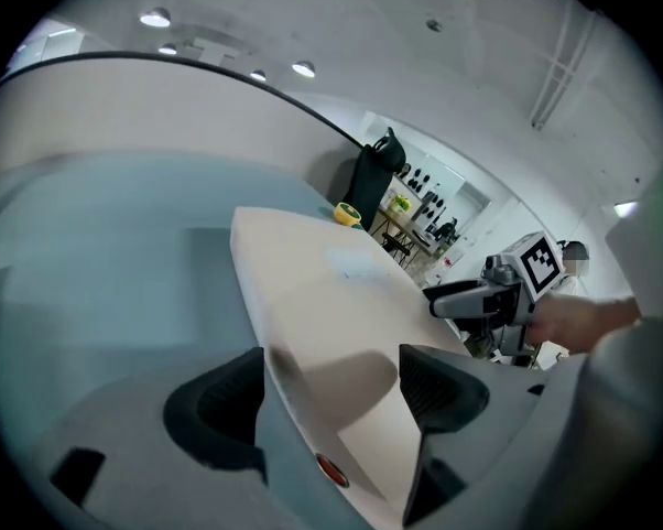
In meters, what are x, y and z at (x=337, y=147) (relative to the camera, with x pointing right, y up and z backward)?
(0.029, 0.557, -0.684)

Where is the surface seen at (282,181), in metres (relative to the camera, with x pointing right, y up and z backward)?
(-0.160, 0.276, -0.498)

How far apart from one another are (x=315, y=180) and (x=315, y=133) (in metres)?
0.231

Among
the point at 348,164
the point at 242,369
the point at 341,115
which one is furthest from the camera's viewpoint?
the point at 341,115

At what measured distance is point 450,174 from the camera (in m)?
3.536

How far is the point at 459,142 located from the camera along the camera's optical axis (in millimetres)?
2030

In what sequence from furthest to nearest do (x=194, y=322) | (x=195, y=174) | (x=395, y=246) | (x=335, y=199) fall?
(x=395, y=246) > (x=335, y=199) > (x=195, y=174) > (x=194, y=322)

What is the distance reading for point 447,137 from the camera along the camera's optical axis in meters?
2.126

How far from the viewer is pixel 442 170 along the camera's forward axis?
3643 mm

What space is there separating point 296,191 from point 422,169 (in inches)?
199.03

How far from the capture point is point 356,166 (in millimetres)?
645

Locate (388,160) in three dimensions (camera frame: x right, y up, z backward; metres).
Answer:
(0.296, 0.547, -0.755)

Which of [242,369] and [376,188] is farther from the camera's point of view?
[376,188]

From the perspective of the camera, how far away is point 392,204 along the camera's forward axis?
149.4cm

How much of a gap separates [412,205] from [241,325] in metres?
2.379

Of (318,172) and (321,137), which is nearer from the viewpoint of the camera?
(321,137)

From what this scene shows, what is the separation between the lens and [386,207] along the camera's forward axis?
131.7cm

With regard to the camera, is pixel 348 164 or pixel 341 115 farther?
pixel 341 115

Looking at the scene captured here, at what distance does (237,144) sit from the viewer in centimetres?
42.6

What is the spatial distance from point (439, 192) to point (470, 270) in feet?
8.386

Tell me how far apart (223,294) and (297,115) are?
64.8 centimetres

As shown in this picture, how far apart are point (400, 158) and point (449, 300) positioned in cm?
93.3

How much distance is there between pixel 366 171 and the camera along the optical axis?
0.703m
